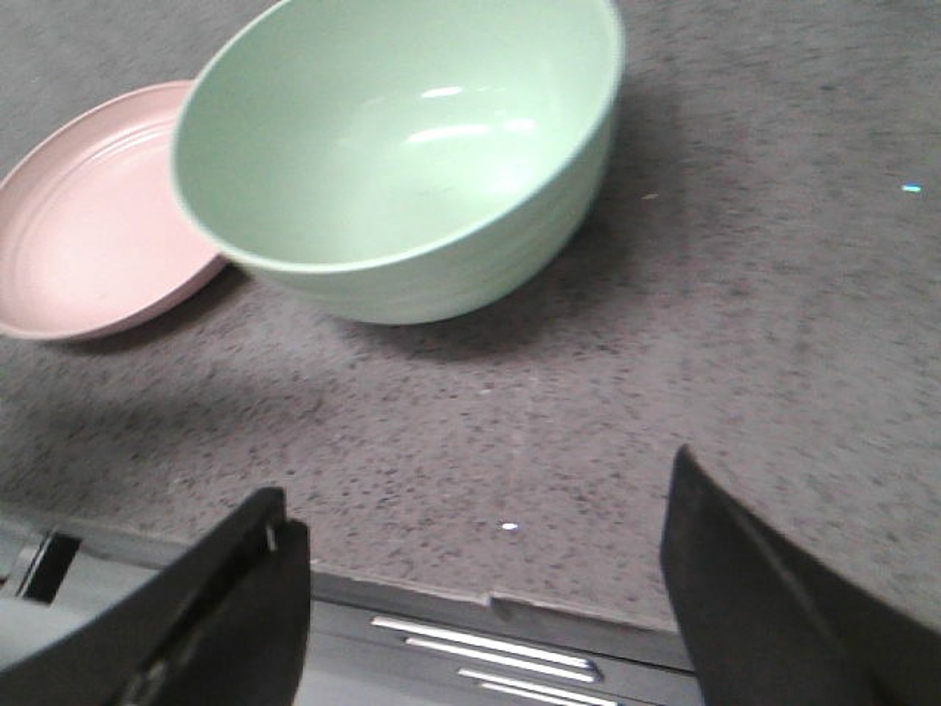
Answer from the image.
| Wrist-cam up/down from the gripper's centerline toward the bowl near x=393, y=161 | up |
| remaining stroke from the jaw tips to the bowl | 303 millimetres |
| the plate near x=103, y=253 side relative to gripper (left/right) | left |
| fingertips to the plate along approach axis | 325 millimetres |
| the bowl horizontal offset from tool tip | left by 45 millimetres |
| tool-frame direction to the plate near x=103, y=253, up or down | down |
